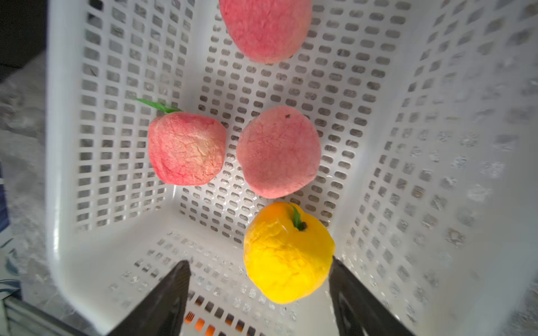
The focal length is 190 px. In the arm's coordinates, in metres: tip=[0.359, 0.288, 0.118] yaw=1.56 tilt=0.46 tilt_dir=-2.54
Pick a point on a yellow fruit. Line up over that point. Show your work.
Yellow fruit: at (288, 253)
Spot straight below the gripper: (279, 232)
Offset right in the picture ≈ 0.008 m
Offset up in the picture ≈ -0.011 m
Picture right, in the arm's axes = (cos(yaw), sin(yaw)) = (cos(1.56), sin(1.56)) = (0.011, 1.000)
Picture up, in the arm's axes = (-sin(yaw), cos(yaw)) = (-1.000, 0.011)
Move = offset right * picture right + offset up * picture up = 0.008 * (0.011, 1.000) + (-0.011) * (-1.000, 0.011) = (0.011, 0.008) m
Target = tip + move = (0.359, 0.288) + (0.011, 0.008) = (0.370, 0.296) m
Distance to move = sqrt(0.011^2 + 0.008^2) = 0.014 m
Lined up before the move (within 0.02 m)? 0.014 < 0.02, so yes
